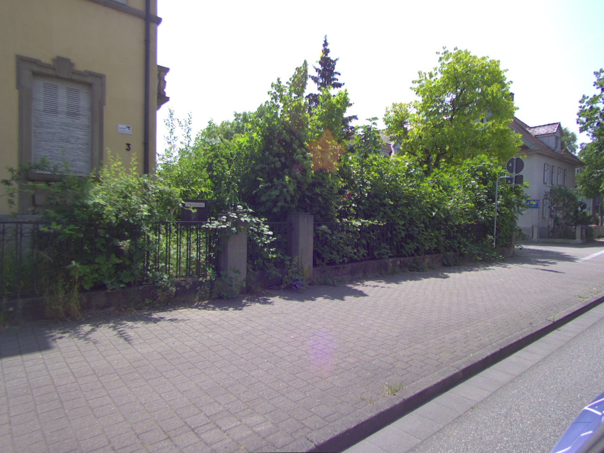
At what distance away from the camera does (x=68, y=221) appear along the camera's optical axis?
5.14 meters

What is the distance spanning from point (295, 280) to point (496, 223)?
10.2m

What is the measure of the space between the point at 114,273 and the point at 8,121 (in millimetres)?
4452

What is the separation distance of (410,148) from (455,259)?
14.6 metres

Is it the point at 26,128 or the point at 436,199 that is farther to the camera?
the point at 436,199

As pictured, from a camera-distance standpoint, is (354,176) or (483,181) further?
(483,181)

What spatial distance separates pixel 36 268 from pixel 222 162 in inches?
170

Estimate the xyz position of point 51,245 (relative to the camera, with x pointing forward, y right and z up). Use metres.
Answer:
(5.06, -3.41, -0.25)

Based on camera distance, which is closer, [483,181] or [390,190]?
[390,190]

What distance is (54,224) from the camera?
5.08 metres

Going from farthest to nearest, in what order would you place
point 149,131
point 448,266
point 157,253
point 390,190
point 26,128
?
point 448,266 > point 390,190 > point 149,131 > point 26,128 > point 157,253

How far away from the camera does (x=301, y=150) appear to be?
8.18 m

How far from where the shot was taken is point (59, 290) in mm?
4864

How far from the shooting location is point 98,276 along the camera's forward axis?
5375mm

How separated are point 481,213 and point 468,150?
9.19 metres

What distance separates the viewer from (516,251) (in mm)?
18205

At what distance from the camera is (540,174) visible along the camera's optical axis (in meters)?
29.4

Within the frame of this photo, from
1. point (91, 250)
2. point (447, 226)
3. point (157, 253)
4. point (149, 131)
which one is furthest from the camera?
point (447, 226)

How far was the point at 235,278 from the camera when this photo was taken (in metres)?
6.58

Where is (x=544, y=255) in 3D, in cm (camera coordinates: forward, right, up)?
(1650, 1055, -121)

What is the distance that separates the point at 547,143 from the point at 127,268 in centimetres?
3412

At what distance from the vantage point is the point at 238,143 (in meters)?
8.84

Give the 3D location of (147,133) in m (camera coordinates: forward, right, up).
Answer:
(9.01, -3.75, 2.16)
